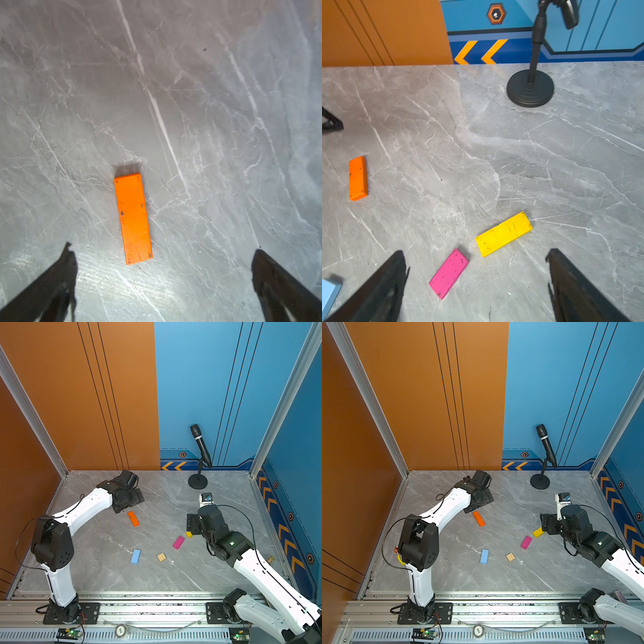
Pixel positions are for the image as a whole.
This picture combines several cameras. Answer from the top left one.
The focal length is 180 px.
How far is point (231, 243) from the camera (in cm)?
23.9
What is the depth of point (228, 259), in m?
0.238
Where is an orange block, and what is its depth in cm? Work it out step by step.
Pixel: (133, 219)
Edge pixels: (127, 175), (140, 261)
Apparent size = sqrt((140 - 127)^2 + (261 - 175)^2) = 87 px
True size ≈ 9.0 cm
Distance = focal length * true size / apparent size = 180 * 9.0 / 87 = 18.6 cm
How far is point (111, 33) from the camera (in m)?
0.202
